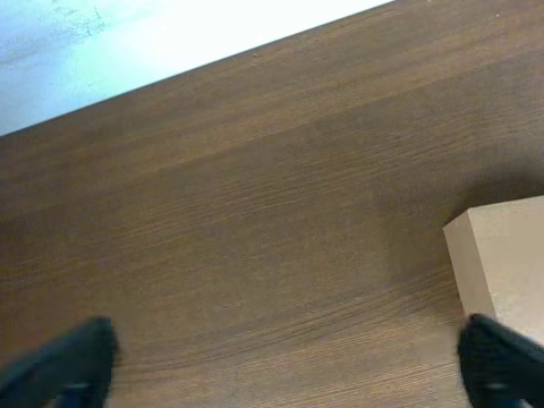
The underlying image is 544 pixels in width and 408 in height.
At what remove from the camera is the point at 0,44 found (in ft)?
1.513

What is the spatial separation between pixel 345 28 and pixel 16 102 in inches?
19.40

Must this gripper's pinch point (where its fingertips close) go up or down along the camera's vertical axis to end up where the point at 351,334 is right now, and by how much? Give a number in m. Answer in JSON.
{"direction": "down", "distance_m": 0.119}

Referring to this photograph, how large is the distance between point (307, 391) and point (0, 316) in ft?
1.424

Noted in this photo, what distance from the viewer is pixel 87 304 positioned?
0.504 metres

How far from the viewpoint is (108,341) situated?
94mm

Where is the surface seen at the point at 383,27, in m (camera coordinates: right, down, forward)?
(0.161, -0.254, 0.520)

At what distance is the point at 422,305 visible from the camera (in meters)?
0.415

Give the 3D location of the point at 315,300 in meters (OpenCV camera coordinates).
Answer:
(0.053, 0.117, 0.442)

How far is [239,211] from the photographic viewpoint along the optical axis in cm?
49.3

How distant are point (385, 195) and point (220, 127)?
25.0 centimetres

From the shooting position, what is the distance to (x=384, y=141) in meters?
0.476

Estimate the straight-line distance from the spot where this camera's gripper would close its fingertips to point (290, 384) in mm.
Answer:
373

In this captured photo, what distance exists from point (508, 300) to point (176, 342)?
14.62 inches

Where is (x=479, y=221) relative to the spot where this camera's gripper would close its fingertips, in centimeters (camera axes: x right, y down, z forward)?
(18.9, -1.8, 23.5)

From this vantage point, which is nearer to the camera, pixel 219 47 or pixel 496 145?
pixel 496 145

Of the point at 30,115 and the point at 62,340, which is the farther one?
the point at 30,115

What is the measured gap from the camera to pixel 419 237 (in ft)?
1.428

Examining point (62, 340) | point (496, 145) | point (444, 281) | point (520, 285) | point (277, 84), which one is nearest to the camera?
point (62, 340)

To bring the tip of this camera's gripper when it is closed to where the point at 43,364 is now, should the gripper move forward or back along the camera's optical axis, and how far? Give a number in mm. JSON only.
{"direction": "back", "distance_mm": 24}

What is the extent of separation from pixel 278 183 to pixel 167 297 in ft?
0.679

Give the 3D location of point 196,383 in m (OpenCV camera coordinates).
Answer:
(-0.090, 0.217, 0.447)

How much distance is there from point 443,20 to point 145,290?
552mm

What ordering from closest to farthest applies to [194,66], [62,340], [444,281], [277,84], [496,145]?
[62,340] → [444,281] → [496,145] → [277,84] → [194,66]

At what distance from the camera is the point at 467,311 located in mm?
389

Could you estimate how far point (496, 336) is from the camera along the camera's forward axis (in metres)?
0.076

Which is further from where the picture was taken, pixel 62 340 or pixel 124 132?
pixel 124 132
